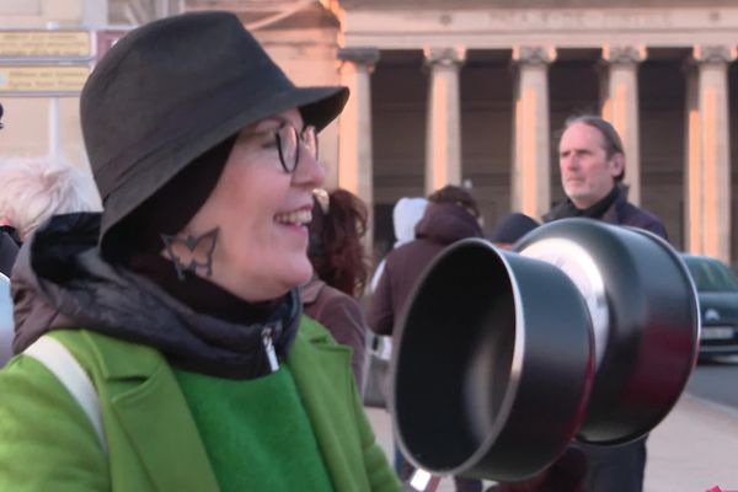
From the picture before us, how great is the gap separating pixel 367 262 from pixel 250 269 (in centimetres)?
340

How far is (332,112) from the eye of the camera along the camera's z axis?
2014 mm

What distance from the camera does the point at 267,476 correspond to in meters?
1.74

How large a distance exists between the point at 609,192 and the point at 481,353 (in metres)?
2.74

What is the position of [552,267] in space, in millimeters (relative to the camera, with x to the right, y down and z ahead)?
(271, 32, 1840)

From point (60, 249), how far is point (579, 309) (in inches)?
29.7

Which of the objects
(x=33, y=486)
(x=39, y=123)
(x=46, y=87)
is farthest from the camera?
(x=39, y=123)

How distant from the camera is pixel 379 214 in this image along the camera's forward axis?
45625 millimetres

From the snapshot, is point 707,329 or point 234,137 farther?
point 707,329

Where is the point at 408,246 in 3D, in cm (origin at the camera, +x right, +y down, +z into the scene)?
(22, 0, 698)

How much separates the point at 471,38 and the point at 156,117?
40385 millimetres

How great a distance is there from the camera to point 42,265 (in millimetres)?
1771

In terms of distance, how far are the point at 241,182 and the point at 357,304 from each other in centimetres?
279

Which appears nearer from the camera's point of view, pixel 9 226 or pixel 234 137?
pixel 234 137

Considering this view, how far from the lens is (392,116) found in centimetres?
4638

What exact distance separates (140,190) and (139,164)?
1.7 inches

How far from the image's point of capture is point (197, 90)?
5.65 ft

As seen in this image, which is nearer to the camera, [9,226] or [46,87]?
[9,226]

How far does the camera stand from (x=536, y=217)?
134ft

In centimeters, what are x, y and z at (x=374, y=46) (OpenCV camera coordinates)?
(18, -656, 4100)

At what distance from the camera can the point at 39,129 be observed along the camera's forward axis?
15305mm

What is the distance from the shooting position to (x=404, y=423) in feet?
6.63

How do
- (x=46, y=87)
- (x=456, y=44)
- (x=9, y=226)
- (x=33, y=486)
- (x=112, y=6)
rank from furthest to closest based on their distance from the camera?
(x=456, y=44) > (x=112, y=6) > (x=46, y=87) > (x=9, y=226) > (x=33, y=486)
